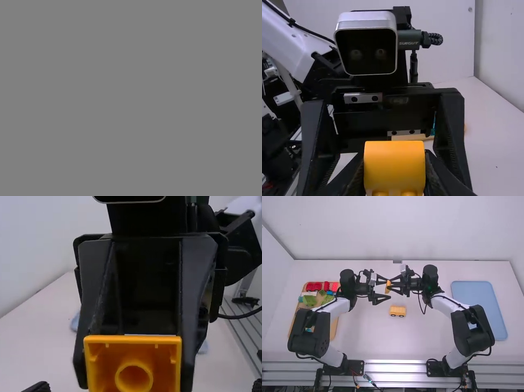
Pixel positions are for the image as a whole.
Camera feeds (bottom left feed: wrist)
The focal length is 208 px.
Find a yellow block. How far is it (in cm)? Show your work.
Position in the image: (135, 339)
Edges: (88, 388), (179, 388)
Size in pixels = 179 - 88 = 91 px
Real size ≈ 2.9 cm
Depth = focal length * real size / size in pixels = 208 * 2.9 / 91 = 6.6 cm
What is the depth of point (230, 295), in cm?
92.2
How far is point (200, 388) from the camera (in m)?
0.449
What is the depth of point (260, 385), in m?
0.087
